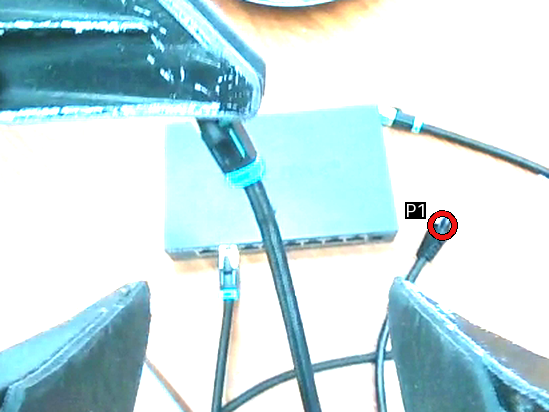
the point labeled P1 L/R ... right
